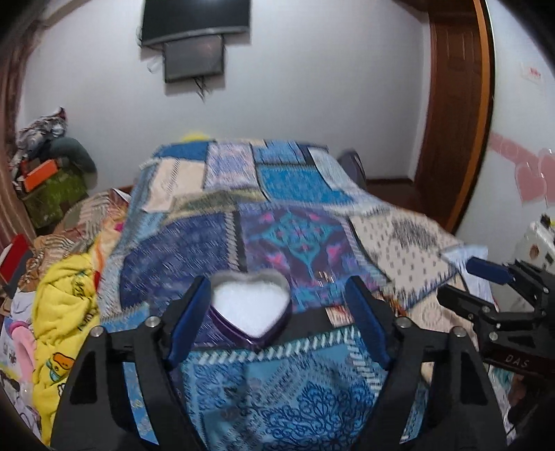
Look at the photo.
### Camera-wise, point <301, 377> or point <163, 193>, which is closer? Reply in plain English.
Point <301, 377> is the nearer one.

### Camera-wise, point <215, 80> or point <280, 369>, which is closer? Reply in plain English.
Point <280, 369> is the nearer one.

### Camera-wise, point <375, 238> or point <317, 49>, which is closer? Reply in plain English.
Point <375, 238> is the nearer one.

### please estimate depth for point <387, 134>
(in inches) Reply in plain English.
66.5 inches from the camera.

